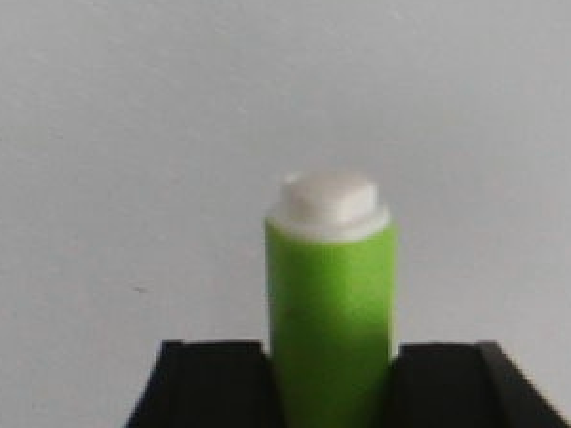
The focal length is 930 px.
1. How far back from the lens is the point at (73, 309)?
Looks like 253 millimeters.
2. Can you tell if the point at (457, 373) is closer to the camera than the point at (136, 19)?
Yes
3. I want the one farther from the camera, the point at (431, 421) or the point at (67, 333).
My answer is the point at (67, 333).
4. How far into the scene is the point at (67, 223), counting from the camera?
Roughly 255 millimeters.
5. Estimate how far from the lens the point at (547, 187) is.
It's roughly 252 millimeters from the lens.
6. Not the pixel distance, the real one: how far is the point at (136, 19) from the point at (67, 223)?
Around 59 millimeters.
